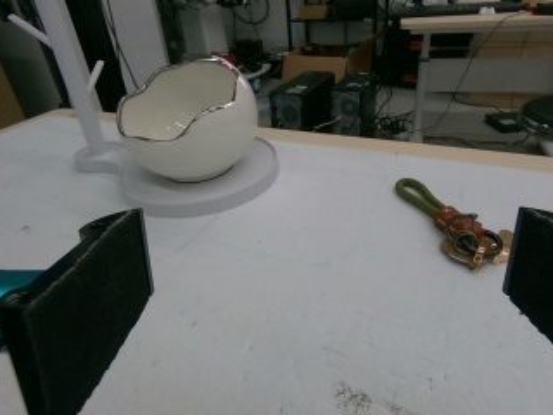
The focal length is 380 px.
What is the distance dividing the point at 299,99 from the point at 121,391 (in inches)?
61.32

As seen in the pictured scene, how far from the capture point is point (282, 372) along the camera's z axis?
20.7 cm

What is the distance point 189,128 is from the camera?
0.316m

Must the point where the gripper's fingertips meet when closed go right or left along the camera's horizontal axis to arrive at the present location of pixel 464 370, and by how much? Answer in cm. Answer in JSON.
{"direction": "right", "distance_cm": 8.8}

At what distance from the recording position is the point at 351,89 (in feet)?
5.635

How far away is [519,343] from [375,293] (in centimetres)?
8.5

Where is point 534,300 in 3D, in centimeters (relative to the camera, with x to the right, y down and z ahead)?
(5.8, 2.1, 8.3)

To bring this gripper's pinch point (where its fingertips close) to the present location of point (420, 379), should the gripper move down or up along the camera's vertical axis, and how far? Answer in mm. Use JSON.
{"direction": "down", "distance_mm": 85}

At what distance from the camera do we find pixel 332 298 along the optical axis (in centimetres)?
24.9

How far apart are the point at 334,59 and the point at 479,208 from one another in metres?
2.384

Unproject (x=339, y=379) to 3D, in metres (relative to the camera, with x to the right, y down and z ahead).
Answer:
(0.034, 0.092, 0.200)

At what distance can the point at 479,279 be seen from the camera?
0.250 meters

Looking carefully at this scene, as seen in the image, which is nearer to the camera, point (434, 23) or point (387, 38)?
point (434, 23)

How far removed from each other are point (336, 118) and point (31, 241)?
1.615m

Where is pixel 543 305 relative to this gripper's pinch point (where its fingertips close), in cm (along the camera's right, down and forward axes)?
(4.7, 1.5, -3.2)

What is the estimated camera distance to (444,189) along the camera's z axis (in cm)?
34.7

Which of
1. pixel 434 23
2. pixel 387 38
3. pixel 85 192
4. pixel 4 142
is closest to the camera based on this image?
pixel 85 192

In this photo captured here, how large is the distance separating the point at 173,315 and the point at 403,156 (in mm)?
292

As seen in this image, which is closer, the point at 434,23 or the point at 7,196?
the point at 7,196

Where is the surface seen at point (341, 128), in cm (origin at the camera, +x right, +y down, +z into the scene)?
(31.5, -38.2, 181.4)

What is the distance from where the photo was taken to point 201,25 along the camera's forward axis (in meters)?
2.741

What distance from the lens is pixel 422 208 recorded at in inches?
12.56

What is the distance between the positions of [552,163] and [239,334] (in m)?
0.391

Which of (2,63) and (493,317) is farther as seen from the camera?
(2,63)

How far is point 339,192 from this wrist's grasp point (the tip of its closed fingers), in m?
0.251

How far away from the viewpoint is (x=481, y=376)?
194mm

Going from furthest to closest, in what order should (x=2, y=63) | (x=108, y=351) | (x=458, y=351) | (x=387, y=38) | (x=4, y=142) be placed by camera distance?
1. (x=387, y=38)
2. (x=2, y=63)
3. (x=4, y=142)
4. (x=458, y=351)
5. (x=108, y=351)
